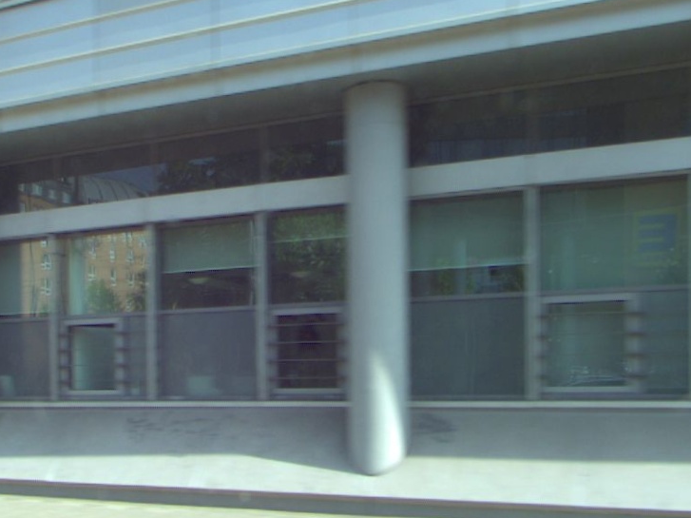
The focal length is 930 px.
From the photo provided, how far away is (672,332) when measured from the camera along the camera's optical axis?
984cm

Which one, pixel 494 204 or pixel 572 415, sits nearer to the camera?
pixel 572 415

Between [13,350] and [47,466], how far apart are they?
2.07 m

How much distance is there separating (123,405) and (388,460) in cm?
364

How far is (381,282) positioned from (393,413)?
4.31ft

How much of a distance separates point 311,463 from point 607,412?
118 inches

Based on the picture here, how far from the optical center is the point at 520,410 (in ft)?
32.7

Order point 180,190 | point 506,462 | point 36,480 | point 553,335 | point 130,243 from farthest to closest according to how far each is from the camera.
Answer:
point 130,243
point 180,190
point 36,480
point 553,335
point 506,462

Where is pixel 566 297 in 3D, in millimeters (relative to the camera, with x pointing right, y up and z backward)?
(2223, -403, -10177)

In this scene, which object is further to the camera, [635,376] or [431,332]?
[431,332]

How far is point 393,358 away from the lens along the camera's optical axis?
32.3ft

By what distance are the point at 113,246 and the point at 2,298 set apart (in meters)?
1.75

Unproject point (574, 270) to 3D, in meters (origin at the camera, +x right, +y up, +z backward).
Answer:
(2.33, -0.15, -10.40)

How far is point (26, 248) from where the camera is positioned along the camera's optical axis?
1267 cm

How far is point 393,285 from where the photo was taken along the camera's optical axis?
391 inches

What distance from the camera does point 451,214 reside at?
1087 centimetres

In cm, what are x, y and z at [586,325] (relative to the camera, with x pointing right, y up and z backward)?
(245, -69, -1026)

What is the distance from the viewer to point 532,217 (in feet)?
33.6

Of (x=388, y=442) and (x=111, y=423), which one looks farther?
(x=111, y=423)

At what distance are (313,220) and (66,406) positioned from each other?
391 cm

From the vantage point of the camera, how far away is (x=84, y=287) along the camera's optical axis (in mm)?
12518

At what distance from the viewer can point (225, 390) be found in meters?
11.2

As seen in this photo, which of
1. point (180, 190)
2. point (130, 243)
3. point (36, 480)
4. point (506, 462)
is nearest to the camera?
point (506, 462)
